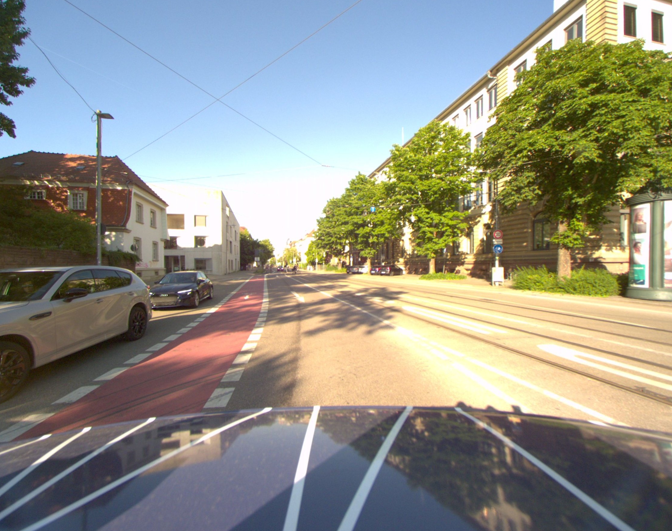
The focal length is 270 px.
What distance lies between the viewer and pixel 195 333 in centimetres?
678

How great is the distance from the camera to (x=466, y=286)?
20.8 meters

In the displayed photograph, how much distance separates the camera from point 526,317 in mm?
8808

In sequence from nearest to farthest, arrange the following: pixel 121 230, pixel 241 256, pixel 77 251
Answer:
1. pixel 77 251
2. pixel 121 230
3. pixel 241 256

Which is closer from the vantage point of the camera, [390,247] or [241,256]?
[390,247]

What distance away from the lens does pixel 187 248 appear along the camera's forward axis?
4170 centimetres

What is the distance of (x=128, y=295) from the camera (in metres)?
5.67

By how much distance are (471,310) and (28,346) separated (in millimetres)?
11040

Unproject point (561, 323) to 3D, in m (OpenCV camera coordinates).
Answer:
(6.03, 1.59, 7.85)

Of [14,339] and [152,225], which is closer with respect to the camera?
[14,339]

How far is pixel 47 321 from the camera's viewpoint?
3.66 m

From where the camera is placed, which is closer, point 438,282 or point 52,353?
point 52,353

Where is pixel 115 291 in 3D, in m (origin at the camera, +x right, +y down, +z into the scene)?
(-4.59, 0.54, 5.36)

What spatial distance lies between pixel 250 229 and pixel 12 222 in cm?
6804

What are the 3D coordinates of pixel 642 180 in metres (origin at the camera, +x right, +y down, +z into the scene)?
(11.97, -3.35, 11.80)

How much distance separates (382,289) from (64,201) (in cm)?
2420

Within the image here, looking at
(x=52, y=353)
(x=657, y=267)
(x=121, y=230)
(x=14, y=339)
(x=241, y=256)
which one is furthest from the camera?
(x=241, y=256)

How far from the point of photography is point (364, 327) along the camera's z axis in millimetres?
7391

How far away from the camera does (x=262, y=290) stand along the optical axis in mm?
17524

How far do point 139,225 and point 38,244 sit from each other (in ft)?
35.3

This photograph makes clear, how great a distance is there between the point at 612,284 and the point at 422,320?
36.6ft

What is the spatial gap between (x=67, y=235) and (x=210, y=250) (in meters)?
29.9

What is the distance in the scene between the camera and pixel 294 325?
7.66 m
